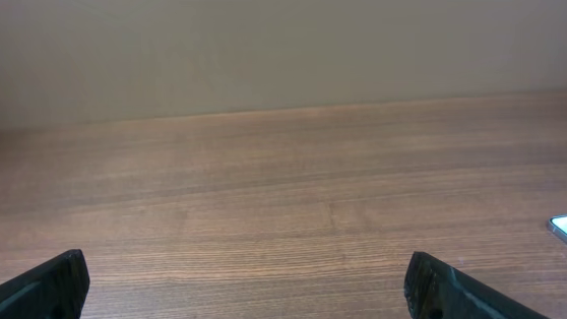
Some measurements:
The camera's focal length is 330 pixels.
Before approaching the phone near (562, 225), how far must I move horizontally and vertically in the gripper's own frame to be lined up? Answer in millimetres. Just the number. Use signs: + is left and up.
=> (-294, -127)
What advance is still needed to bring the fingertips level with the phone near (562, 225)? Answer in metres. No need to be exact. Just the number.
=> 0.18
